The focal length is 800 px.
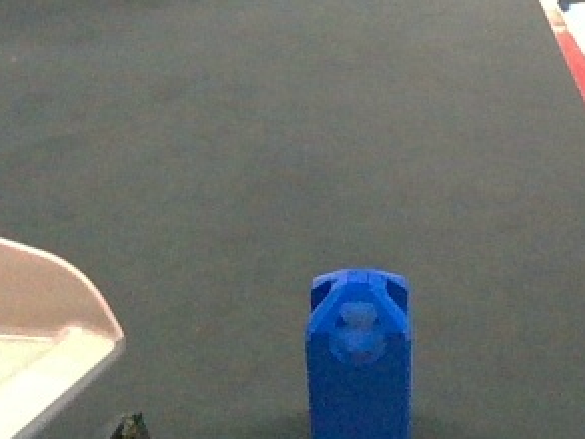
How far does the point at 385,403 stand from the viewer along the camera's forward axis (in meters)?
0.352

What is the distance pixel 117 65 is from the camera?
97.5 centimetres

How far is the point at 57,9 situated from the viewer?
1218mm

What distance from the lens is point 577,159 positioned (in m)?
0.701

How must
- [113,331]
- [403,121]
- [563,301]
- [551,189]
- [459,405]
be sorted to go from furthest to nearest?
[403,121] → [551,189] → [563,301] → [459,405] → [113,331]

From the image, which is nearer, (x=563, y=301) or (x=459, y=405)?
(x=459, y=405)

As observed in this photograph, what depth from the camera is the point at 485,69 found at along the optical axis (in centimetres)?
92.4

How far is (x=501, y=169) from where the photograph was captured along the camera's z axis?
0.685 meters

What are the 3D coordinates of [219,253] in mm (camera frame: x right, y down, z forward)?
(-50, 25, 572)

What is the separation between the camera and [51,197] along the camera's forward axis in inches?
26.23

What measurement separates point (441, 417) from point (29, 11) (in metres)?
1.003

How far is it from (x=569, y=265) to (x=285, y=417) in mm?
243

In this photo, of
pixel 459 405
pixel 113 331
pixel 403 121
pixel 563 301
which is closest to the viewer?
pixel 113 331

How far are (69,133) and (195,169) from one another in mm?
157

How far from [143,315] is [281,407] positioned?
0.130m

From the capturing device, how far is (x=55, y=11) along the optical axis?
1206mm

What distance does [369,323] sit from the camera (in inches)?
13.57

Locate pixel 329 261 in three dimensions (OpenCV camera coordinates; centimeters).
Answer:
(2.6, 3.0, 55.5)

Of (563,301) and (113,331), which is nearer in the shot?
(113,331)

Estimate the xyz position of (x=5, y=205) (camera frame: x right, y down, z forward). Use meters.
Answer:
(-0.221, -0.010, 0.658)

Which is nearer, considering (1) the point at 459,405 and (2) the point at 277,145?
(1) the point at 459,405

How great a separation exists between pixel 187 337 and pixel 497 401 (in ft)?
0.609

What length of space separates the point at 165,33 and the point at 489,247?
0.662 metres
